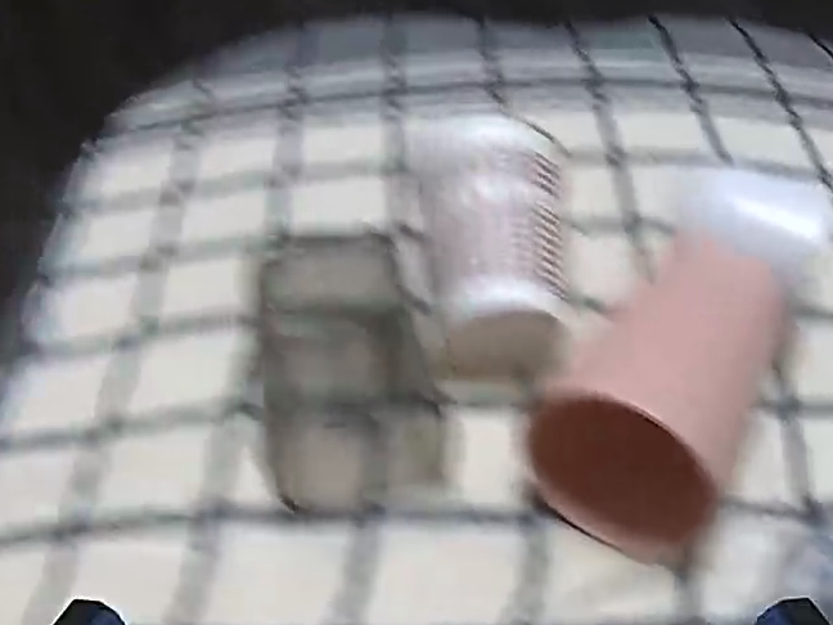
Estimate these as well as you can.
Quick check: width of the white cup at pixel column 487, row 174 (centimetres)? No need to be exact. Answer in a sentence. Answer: The width of the white cup at pixel column 487, row 174 is 6 cm.
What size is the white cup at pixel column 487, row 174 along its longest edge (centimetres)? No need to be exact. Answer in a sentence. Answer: The estimate for the length of the white cup at pixel column 487, row 174 is 11 cm.
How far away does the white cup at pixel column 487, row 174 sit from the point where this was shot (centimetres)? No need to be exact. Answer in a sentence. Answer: The camera is separated from the white cup at pixel column 487, row 174 by 31 cm.
